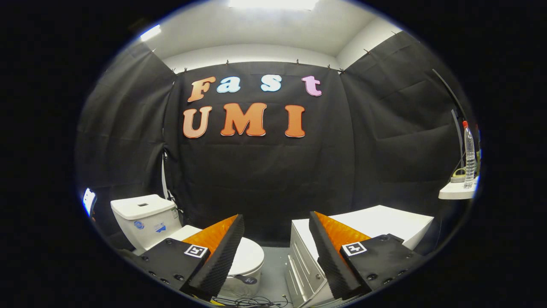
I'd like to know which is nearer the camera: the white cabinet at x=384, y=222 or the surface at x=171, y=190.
The white cabinet at x=384, y=222 is closer to the camera.
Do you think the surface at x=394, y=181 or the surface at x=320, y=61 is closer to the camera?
The surface at x=394, y=181, by the look of it.
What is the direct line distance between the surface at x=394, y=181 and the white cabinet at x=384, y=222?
It comes to 0.53 m.
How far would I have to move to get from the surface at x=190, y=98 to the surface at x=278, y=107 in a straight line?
Straight line: 0.94 m.
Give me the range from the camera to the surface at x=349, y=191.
It's 1.11 m away.
